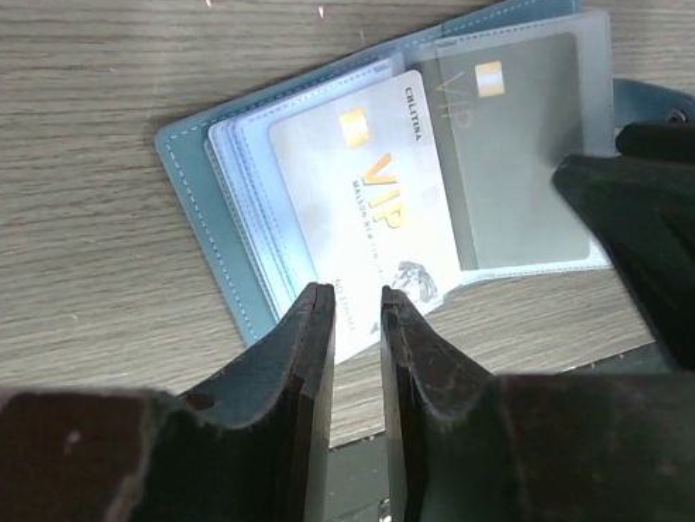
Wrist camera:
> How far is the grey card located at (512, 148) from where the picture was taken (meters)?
0.187
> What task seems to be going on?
A gripper seems to be putting a VIP card into a card holder or taking it out.
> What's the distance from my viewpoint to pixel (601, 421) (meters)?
0.033
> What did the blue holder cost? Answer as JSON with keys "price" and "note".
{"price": null, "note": "The photo can't show what the holder cost."}
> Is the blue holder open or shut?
Open
